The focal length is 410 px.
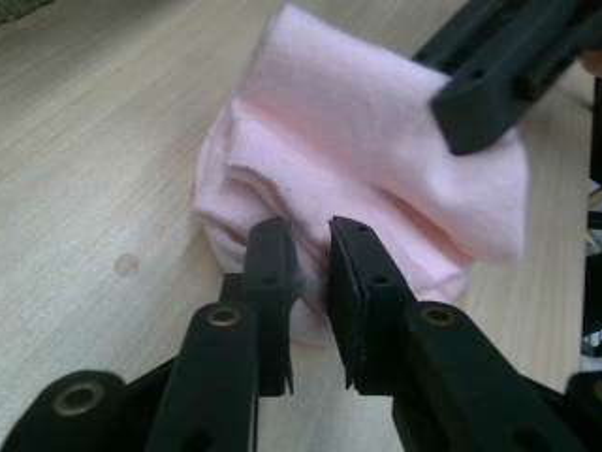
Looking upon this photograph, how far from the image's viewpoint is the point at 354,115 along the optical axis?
3.71 inches

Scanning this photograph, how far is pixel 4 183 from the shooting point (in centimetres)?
9.8

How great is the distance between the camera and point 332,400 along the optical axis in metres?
0.11

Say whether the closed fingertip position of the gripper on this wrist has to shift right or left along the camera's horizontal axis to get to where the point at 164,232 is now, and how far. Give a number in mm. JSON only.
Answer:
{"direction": "left", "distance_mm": 39}

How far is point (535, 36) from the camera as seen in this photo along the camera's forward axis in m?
0.10

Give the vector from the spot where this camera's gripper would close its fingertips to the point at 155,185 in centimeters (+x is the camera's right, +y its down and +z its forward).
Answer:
(-4.3, -1.9, 0.3)

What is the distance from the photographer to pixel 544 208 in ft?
0.65

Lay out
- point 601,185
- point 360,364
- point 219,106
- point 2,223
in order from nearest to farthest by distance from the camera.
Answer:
1. point 360,364
2. point 2,223
3. point 219,106
4. point 601,185

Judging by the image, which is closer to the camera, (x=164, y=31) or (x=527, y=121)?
(x=164, y=31)

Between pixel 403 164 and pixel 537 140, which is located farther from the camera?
pixel 537 140

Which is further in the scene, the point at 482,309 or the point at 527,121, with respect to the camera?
the point at 527,121

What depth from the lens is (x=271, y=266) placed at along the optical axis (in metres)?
0.08

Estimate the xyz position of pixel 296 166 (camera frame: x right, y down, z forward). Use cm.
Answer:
(-0.1, -1.4, 9.5)

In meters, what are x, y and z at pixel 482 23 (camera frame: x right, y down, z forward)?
(0.049, -0.055, 0.114)

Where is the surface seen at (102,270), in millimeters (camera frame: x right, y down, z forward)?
(-51, 11, 100)

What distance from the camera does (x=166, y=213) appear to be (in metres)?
0.11

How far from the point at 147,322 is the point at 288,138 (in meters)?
0.06

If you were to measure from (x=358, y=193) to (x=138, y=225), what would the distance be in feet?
0.20

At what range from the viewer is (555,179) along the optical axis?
0.21 m

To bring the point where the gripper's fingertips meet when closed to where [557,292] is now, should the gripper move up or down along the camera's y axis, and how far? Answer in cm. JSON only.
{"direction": "down", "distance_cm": 2.0}

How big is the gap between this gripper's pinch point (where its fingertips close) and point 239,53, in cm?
8.8

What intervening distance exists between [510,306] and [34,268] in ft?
0.52

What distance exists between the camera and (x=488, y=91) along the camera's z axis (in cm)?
9.9

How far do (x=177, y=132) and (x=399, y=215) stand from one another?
0.07m

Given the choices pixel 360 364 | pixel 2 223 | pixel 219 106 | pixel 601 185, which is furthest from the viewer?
pixel 601 185

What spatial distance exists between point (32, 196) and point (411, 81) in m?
0.10
